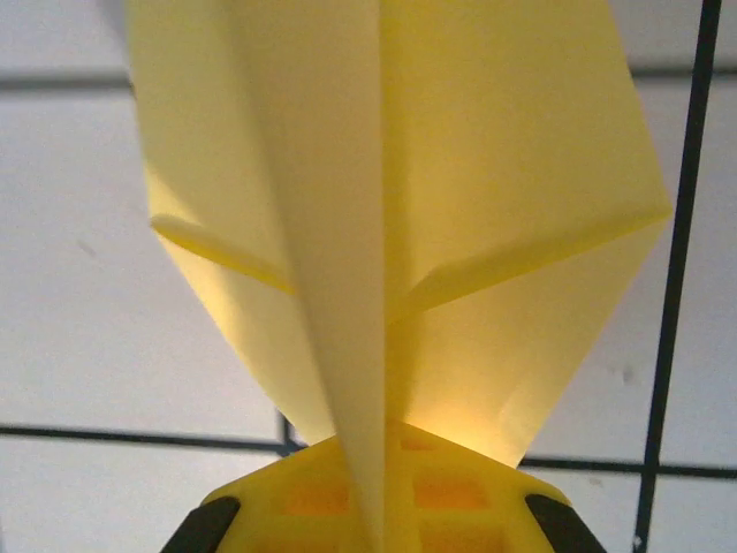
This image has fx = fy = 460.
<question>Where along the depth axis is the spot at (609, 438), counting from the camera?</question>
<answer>About 12.1 cm.</answer>
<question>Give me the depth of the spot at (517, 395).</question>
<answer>About 11.7 cm.</answer>
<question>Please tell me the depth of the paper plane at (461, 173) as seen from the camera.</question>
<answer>I'd estimate 10.8 cm.</answer>
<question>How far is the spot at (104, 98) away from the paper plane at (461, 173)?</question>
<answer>Estimated: 9.4 cm.</answer>
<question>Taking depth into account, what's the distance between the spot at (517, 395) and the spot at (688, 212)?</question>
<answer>approx 6.1 cm</answer>
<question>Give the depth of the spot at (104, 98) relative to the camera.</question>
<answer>Roughly 11.7 cm from the viewpoint.</answer>
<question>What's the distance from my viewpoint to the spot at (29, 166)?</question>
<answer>I'd estimate 12.2 cm.</answer>
